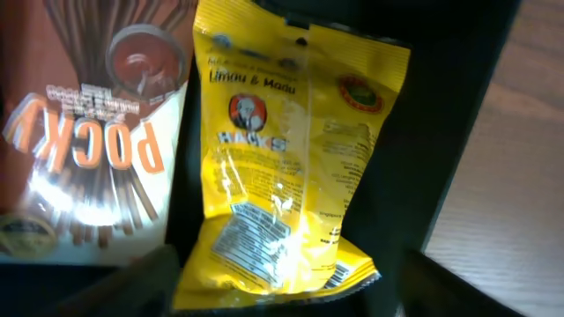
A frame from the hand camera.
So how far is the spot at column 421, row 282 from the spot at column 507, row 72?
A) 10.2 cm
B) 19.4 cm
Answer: B) 19.4 cm
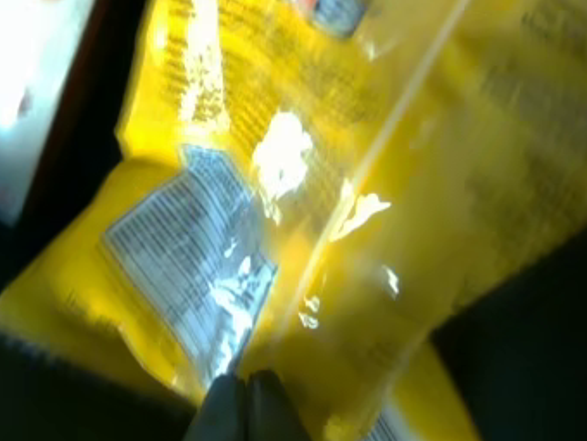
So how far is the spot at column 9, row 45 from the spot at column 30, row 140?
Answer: 2.1 cm
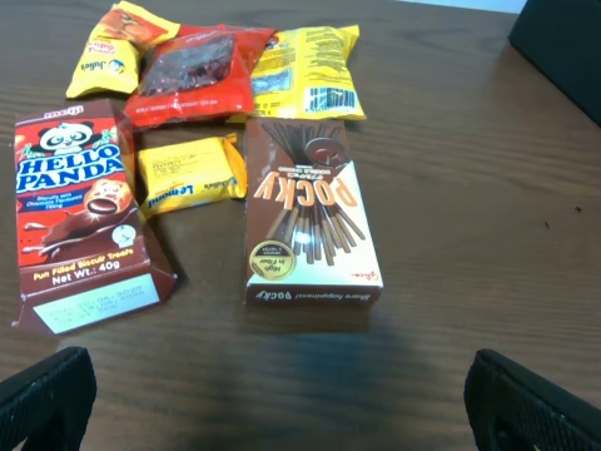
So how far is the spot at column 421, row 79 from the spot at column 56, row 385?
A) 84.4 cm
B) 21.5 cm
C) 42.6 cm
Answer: C) 42.6 cm
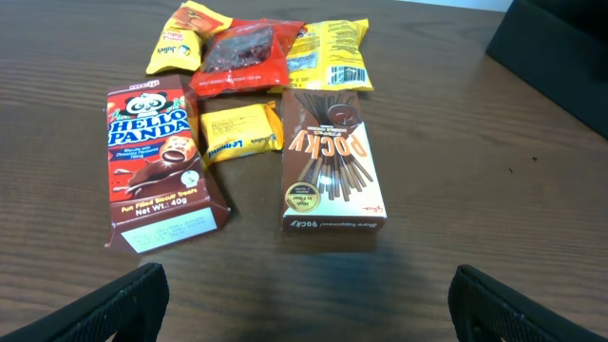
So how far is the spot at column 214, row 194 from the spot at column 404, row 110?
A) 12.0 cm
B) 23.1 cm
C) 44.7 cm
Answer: B) 23.1 cm
